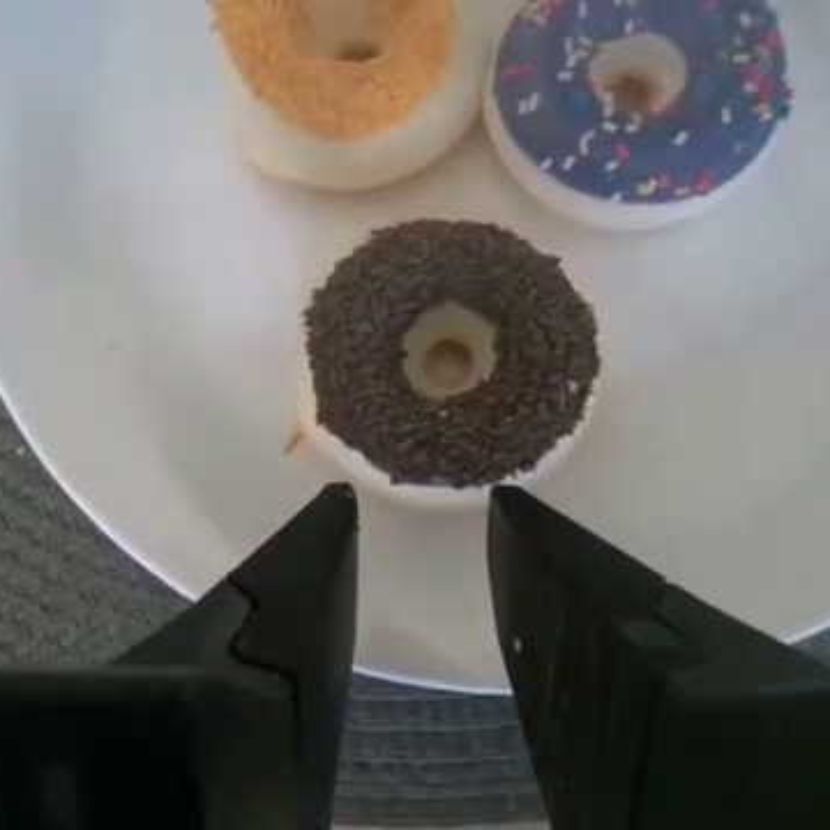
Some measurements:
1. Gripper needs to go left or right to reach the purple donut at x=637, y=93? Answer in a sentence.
Compared with the jaws, the purple donut at x=637, y=93 is off to the right.
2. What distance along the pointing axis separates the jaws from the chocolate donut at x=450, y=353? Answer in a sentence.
Looking down the gripper's axis, the fingertips are behind the chocolate donut at x=450, y=353 by 1.5cm.
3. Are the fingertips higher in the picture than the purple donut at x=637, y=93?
No.
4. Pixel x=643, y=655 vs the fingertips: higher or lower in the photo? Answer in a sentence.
Pixel x=643, y=655 is lower in the photo.
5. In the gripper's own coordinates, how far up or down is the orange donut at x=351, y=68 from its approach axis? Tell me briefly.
Move the gripper 6.6cm up.
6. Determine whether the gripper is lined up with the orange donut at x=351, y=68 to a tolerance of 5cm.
No.
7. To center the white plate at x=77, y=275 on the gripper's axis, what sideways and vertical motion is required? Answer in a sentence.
It's 6.4cm to the left and 3.0cm up in the gripper's frame.
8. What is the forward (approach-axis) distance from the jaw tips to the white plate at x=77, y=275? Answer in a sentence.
The forward offset of the white plate at x=77, y=275 from the gripper's fingertips along the tool axis is 4.7cm.
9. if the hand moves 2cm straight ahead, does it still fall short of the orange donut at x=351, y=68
Yes.
